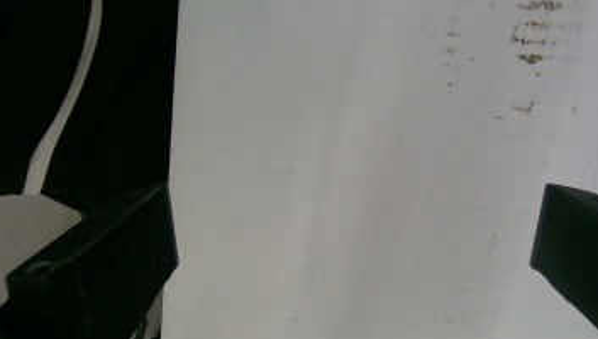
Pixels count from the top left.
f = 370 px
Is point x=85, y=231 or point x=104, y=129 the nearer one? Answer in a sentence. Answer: When point x=85, y=231 and point x=104, y=129 are compared by distance to the camera, the closer is point x=85, y=231.
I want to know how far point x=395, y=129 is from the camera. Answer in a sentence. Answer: The distance from the camera to point x=395, y=129 is 25.0cm.
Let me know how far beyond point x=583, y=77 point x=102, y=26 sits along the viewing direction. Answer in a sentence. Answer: Point x=102, y=26 is more remote from the camera than point x=583, y=77 by 10.8cm.
